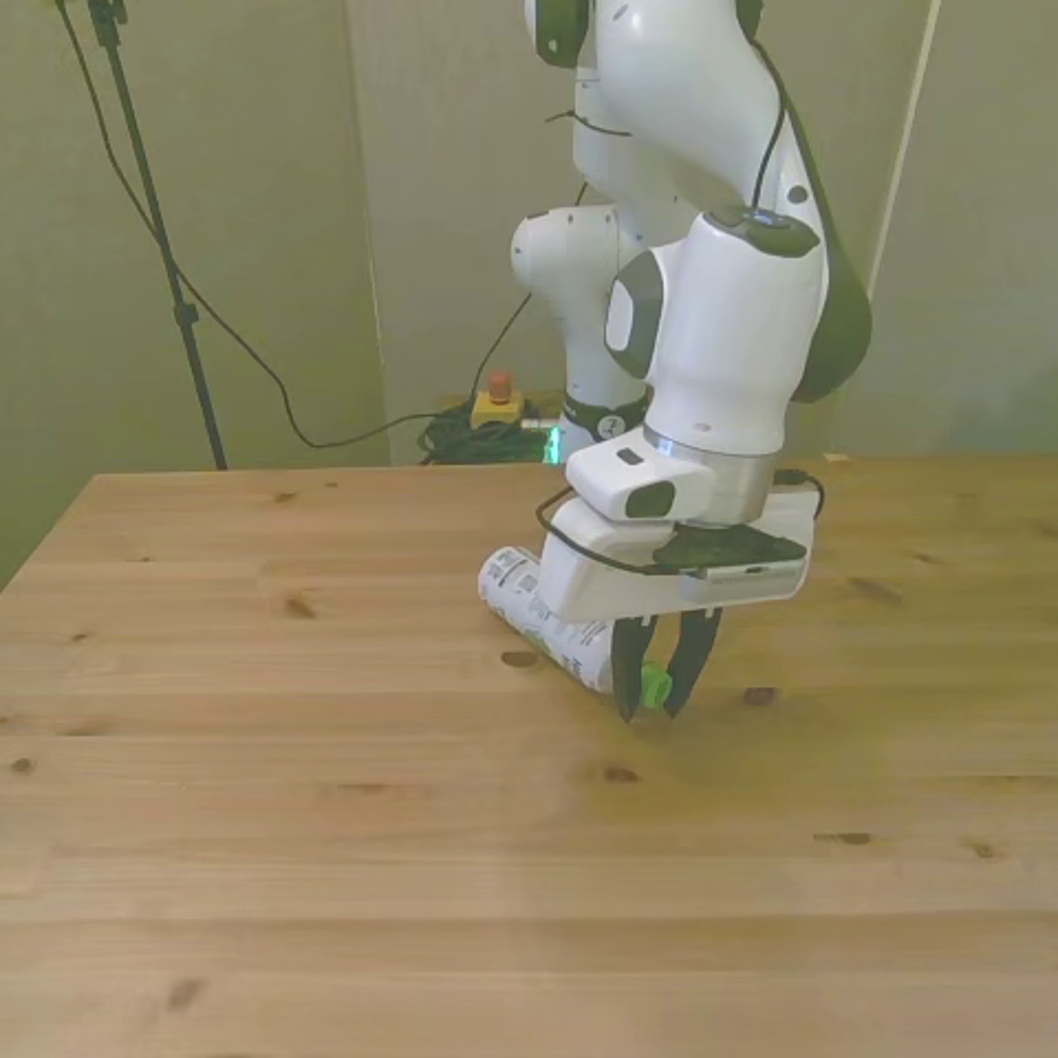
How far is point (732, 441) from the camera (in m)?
0.507
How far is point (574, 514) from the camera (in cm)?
54.4
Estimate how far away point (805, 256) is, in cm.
47.5
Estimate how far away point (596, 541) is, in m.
0.524
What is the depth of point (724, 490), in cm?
51.9
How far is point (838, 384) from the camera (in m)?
0.591
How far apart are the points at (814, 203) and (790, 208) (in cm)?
1.7
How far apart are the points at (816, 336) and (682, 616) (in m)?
0.211
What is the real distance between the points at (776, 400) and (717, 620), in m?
0.178
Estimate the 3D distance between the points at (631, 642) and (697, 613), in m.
0.053
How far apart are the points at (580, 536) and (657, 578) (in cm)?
7.1
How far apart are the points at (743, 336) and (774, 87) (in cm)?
28.0
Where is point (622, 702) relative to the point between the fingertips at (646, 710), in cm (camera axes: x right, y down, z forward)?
-2.1, -1.0, -1.7
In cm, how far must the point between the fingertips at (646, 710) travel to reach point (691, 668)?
4.9
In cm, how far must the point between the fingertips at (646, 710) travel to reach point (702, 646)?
6.7
